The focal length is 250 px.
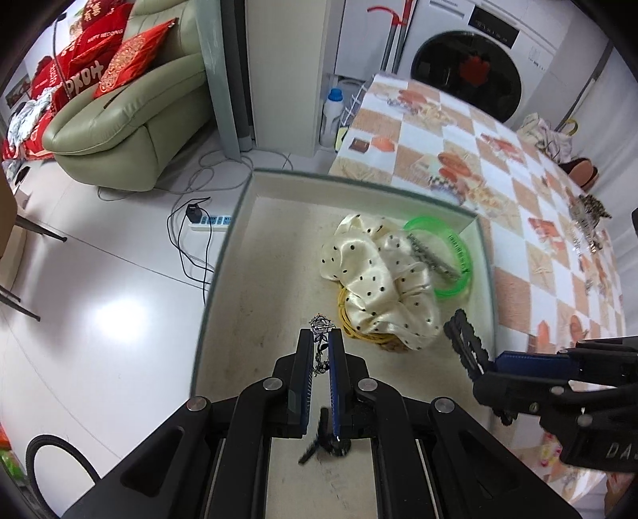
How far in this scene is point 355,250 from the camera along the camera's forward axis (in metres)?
0.142

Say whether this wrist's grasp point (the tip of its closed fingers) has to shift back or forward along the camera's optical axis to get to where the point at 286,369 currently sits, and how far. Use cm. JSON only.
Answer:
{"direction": "back", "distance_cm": 3.9}

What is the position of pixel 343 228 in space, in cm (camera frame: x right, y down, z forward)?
(1.4, -2.8, 15.5)

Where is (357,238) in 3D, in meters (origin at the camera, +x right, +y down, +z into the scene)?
(0.021, -0.020, 0.143)

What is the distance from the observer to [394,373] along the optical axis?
0.542ft

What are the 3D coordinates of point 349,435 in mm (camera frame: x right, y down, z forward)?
(9, 52, 66)

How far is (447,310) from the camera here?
0.624 ft

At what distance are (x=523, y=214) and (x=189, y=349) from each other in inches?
34.59

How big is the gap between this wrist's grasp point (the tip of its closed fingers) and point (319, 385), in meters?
0.051

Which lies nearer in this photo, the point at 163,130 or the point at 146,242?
the point at 163,130

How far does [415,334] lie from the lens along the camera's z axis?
149mm

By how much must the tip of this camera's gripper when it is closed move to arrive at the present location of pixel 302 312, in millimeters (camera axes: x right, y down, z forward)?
(-14, -6, 46)

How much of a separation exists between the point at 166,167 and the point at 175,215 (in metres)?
0.326

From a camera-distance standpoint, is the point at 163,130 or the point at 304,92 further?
the point at 304,92

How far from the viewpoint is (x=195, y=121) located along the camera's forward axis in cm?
74.5

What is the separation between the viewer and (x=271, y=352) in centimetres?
16.3

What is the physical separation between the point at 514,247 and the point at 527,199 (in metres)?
0.129

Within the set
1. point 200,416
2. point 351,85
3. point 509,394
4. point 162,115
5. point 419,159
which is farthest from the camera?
point 351,85

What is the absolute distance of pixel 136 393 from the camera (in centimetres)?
58.4

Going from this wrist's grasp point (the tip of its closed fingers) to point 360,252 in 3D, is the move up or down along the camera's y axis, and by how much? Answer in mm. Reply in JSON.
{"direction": "up", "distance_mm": 47}

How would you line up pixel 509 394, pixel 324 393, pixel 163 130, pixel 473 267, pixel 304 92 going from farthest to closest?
pixel 304 92, pixel 163 130, pixel 473 267, pixel 324 393, pixel 509 394

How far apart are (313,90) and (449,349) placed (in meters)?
0.875

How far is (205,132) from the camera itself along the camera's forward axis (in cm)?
101.3

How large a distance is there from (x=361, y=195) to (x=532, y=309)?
0.233 meters

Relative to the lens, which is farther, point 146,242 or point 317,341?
point 146,242

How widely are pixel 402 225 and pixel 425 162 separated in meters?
0.116

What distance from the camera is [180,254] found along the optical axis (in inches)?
30.60
